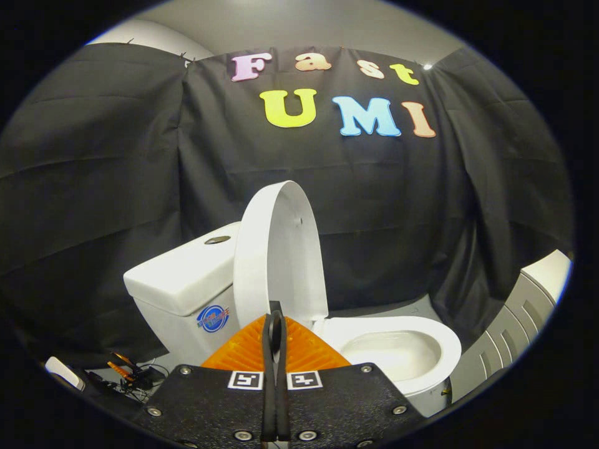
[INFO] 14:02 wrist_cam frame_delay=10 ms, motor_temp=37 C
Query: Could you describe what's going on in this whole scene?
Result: A wide, round fisheye view shows a white toilet in front of black cloth hung as a backdrop. Colourful letters on the cloth spell "Fast UMI". A gripper with orange parts and a black plate reaches in from the bottom, and some cables lie on the floor to the left.
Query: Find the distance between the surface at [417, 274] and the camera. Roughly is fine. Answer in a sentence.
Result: The surface at [417, 274] sits 110 centimetres from the camera.
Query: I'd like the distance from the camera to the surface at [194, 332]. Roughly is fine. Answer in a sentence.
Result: From where the picture was taken, the surface at [194, 332] is about 18 centimetres away.
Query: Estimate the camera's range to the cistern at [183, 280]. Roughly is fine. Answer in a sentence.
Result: Along the camera's viewing axis, the cistern at [183, 280] is 19 centimetres out.
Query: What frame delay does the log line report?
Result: The log reports a frame delay of 10 ms.
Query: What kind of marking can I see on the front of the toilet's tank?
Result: There is a round blue sticker with a lighter design on it.
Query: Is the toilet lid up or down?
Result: It's up.
